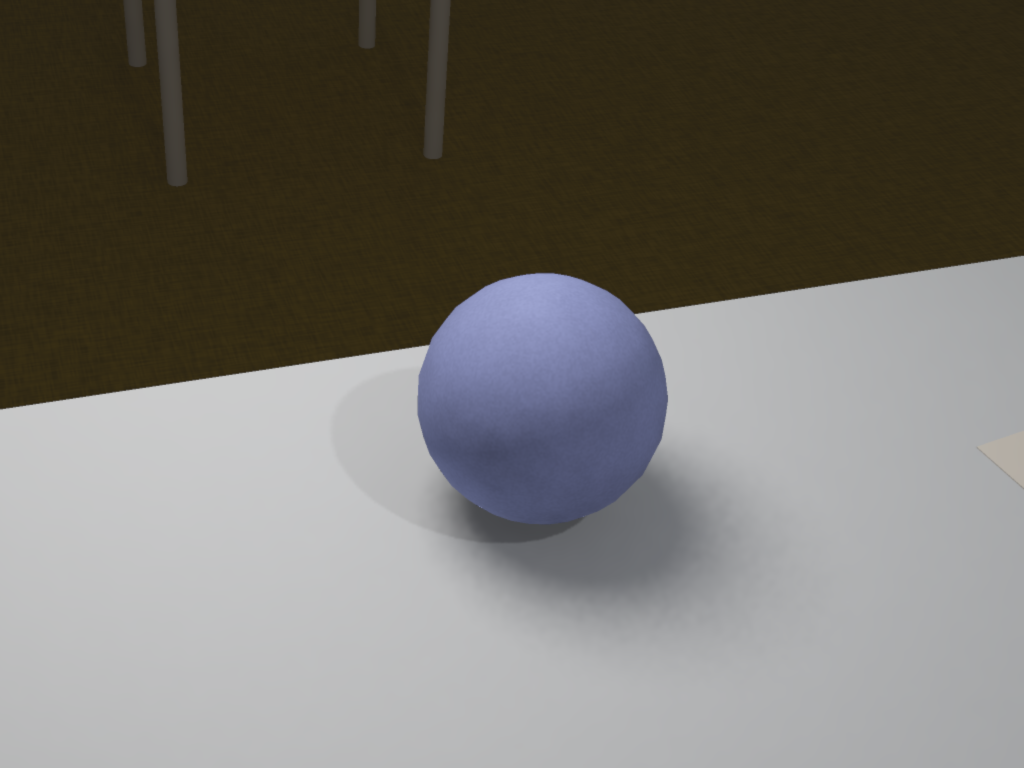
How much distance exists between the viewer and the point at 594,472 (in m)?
0.32

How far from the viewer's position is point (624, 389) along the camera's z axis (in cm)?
31.5

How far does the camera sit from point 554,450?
12.27 inches

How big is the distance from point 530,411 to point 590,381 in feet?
0.05

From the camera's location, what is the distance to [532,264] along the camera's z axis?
79.42 inches

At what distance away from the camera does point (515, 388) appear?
310 millimetres

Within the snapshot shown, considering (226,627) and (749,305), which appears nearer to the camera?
(226,627)

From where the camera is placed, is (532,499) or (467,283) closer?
(532,499)

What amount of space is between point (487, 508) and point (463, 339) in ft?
0.13

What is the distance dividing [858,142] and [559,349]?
2.16 m

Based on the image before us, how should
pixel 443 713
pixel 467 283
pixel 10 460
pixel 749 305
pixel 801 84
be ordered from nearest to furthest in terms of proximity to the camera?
pixel 443 713
pixel 10 460
pixel 749 305
pixel 467 283
pixel 801 84

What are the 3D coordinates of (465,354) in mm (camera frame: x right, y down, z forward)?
(-10, -6, 317)

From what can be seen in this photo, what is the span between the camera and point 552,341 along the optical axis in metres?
0.31

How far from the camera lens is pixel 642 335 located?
0.33 m

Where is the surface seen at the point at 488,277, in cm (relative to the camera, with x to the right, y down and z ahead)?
(-3.1, -14.2, 198.4)

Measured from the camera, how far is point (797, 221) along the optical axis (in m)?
2.16

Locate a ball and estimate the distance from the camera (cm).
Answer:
[542,398], 31.0 cm
